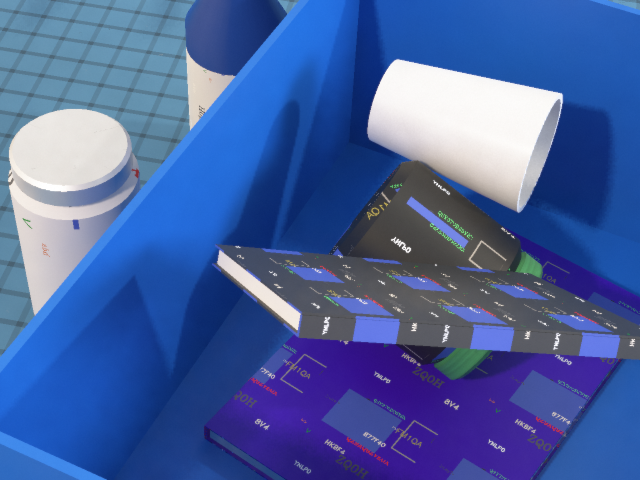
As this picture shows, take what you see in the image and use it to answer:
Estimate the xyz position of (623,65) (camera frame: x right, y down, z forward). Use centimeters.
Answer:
(17.6, -10.1, 73.3)

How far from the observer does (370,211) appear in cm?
66.1

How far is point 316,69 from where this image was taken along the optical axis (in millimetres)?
757

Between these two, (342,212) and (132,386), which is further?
(342,212)

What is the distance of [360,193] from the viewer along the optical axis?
0.839 metres

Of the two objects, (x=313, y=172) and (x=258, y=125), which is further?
(x=313, y=172)

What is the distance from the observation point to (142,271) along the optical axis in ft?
2.033

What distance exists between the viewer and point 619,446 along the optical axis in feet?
2.324

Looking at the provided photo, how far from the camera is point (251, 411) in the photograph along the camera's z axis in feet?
2.294

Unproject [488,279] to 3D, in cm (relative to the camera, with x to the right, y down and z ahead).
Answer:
(8.3, 2.0, 62.8)

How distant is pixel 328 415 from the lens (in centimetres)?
69.9

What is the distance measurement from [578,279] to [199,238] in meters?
0.246

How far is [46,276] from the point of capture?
2.271 ft

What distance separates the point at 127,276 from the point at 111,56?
36.6 centimetres

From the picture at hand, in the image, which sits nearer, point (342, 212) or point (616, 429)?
point (616, 429)

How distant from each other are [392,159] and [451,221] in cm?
20.3

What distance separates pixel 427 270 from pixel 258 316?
168mm
